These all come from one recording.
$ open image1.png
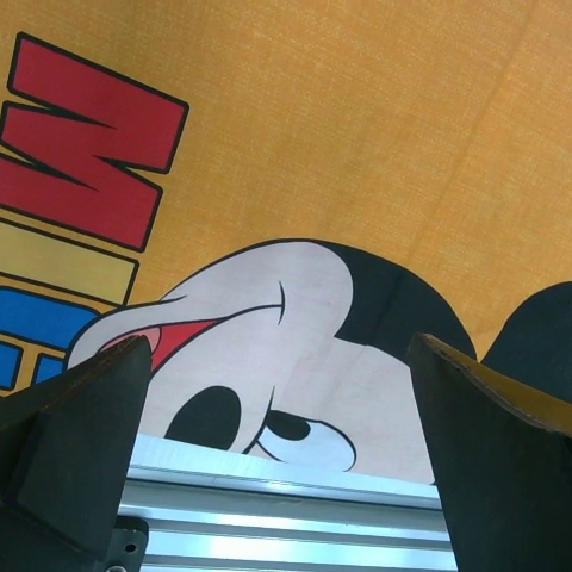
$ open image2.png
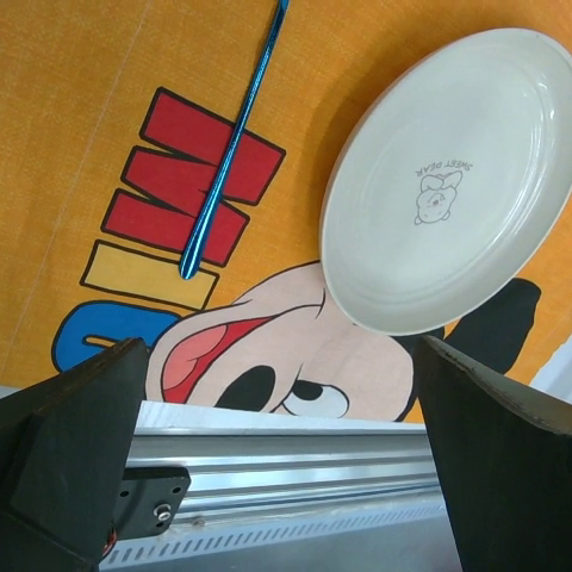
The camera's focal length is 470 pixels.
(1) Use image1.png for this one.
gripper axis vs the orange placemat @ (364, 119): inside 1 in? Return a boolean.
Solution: false
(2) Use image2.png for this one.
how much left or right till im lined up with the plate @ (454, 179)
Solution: It's 4.5 in to the right.
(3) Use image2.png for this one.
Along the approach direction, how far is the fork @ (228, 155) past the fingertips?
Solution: That'd be 4.7 in.
